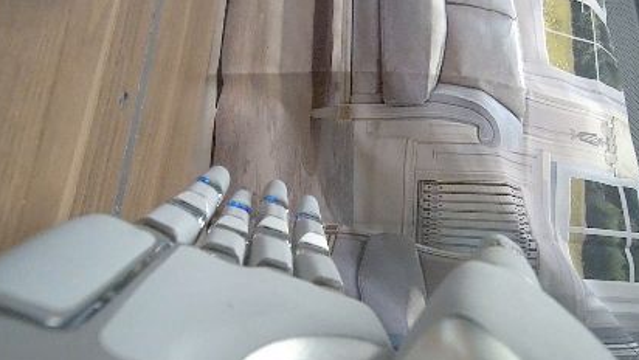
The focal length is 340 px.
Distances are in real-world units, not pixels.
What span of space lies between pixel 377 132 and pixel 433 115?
3.72 inches

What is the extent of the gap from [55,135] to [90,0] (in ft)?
0.278

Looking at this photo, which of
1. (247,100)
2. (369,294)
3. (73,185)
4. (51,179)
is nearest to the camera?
(51,179)

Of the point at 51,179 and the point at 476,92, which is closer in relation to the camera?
the point at 51,179

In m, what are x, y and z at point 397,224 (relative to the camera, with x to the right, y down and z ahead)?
(0.132, 0.069, 0.566)

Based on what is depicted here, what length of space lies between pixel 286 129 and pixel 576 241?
0.543m

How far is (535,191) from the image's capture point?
574 mm

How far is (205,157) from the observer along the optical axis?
581 mm

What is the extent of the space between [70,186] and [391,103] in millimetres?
458

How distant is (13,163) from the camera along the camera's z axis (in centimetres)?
17.5

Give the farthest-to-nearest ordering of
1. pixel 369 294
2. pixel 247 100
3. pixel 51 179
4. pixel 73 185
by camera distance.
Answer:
pixel 247 100, pixel 369 294, pixel 73 185, pixel 51 179

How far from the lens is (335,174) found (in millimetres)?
587

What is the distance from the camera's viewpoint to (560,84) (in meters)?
0.621

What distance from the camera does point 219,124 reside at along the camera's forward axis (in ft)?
1.979

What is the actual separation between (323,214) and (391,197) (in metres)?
0.119

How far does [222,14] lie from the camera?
65.9 cm

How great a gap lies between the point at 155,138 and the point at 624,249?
777 mm

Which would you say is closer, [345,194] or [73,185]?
[73,185]

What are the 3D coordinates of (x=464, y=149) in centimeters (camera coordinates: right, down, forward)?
(23.6, -4.5, 54.5)

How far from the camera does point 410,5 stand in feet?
2.014

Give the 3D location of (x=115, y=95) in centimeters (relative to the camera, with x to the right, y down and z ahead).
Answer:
(-15.7, -6.0, 27.8)

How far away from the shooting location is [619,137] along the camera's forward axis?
0.648m

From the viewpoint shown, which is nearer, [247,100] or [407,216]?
[407,216]
